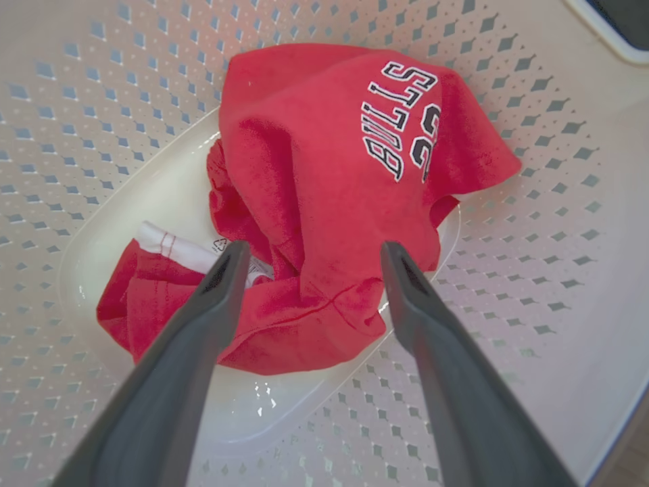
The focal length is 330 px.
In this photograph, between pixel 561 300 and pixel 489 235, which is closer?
pixel 561 300

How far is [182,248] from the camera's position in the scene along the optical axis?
0.19 m

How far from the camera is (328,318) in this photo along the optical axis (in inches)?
5.70

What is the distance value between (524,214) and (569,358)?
0.08 metres

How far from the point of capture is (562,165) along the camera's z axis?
16.0cm

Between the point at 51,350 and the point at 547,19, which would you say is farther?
the point at 51,350

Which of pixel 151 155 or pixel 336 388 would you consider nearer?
pixel 151 155

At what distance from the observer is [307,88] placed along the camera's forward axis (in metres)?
0.14

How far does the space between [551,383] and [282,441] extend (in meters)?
0.15

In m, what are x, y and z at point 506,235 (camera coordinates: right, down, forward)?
(0.101, -0.005, 0.189)

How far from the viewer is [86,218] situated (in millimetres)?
178

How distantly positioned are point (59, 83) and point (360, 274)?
14.1 centimetres

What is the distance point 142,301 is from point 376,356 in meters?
0.14

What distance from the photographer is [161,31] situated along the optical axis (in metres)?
0.13

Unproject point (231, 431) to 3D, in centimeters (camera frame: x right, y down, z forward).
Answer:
(-5.8, 11.8, 20.4)

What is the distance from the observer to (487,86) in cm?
16.5

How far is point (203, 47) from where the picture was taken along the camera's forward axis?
157 mm

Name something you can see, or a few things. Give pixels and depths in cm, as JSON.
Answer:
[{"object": "clothing", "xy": [330, 189], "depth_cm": 13.2}]
